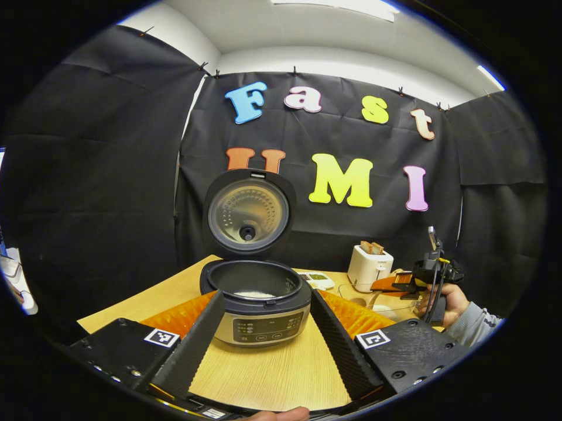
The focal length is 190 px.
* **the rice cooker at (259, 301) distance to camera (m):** 0.258
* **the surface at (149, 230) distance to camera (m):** 0.717
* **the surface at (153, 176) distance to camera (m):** 0.714
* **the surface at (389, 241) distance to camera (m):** 0.840
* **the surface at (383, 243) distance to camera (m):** 0.843
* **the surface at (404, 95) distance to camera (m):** 0.802
